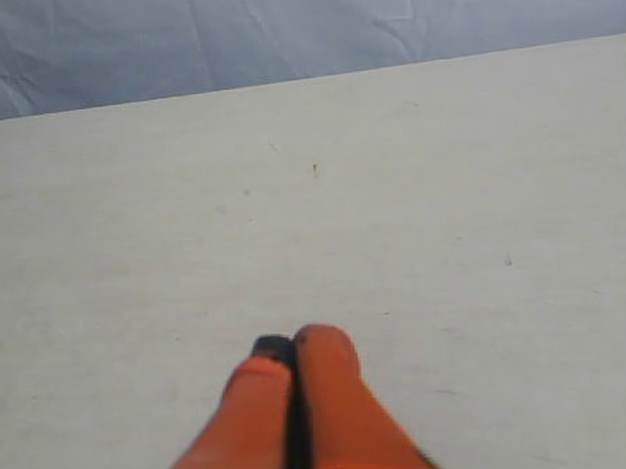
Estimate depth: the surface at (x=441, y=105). The distance between the lens and the surface at (x=441, y=105) is 59 centimetres.
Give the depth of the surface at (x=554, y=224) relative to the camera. Relative to the camera, the surface at (x=554, y=224) sits at a depth of 43 centimetres.
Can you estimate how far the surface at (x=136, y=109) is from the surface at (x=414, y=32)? Taking depth into account, the surface at (x=414, y=32) and the surface at (x=136, y=109) are 32 centimetres apart.
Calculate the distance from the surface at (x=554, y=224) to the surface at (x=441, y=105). Measured in 3D, the distance from the surface at (x=554, y=224) to the surface at (x=441, y=105) is 19 centimetres.
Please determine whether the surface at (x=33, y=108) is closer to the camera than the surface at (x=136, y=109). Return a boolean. False
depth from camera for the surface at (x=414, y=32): As far as I can tell, the surface at (x=414, y=32) is 75 centimetres from the camera.
